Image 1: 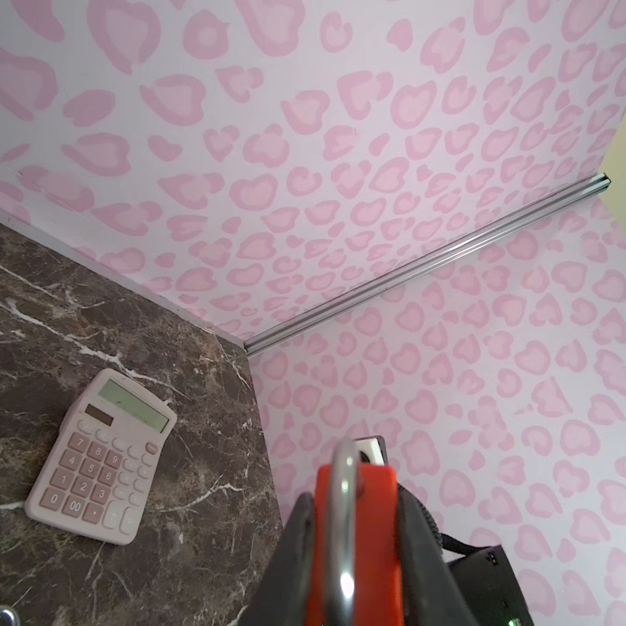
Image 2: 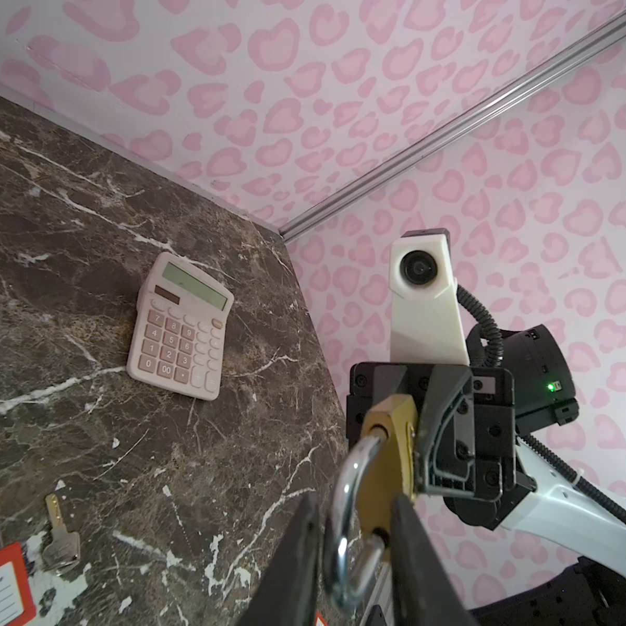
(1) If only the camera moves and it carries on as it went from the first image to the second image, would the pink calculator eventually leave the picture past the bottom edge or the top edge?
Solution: the top edge
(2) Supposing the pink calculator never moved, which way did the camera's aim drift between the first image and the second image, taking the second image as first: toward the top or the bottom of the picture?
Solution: the top
